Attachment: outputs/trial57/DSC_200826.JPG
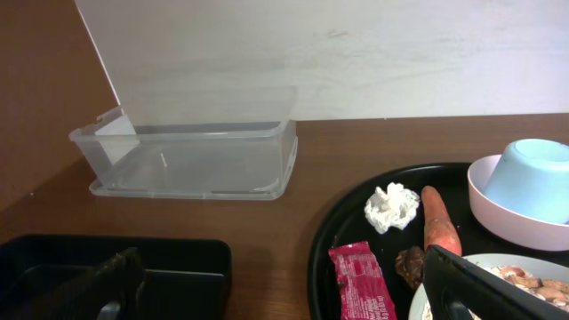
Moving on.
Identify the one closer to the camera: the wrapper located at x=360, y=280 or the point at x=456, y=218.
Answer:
the wrapper located at x=360, y=280
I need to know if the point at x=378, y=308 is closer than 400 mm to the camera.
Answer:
yep
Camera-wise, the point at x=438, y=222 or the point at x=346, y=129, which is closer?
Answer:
the point at x=438, y=222
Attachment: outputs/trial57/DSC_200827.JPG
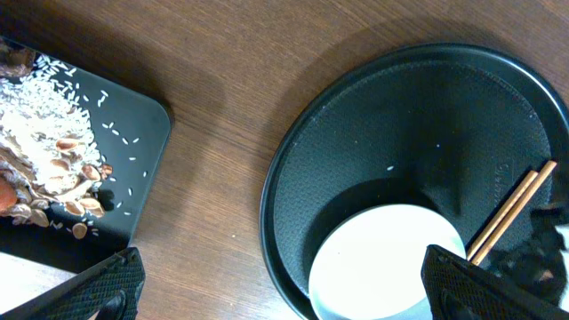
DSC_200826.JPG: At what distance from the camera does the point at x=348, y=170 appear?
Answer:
about 441 mm
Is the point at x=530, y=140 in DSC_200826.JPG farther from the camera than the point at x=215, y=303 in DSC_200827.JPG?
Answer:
nope
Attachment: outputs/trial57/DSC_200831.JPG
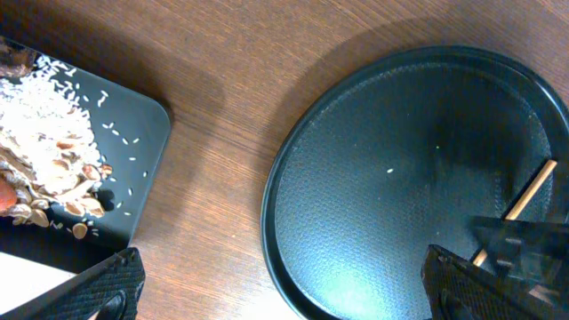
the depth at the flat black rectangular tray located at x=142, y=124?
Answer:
about 282 mm
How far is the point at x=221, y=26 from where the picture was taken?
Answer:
about 270 mm
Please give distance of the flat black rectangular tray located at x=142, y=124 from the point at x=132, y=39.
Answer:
about 79 mm
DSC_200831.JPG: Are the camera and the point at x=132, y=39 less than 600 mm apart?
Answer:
yep
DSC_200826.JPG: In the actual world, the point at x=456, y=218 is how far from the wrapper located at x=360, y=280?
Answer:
about 154 mm
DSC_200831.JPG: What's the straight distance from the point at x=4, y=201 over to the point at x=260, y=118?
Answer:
about 253 mm
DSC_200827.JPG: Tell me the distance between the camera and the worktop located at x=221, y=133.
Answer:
about 295 mm
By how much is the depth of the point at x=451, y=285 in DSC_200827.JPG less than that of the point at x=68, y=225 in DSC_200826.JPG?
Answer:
323 mm
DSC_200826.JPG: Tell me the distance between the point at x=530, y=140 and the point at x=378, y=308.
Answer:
about 230 mm
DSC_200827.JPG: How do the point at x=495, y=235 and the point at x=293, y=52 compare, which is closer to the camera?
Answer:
the point at x=293, y=52
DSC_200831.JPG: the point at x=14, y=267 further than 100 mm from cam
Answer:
yep
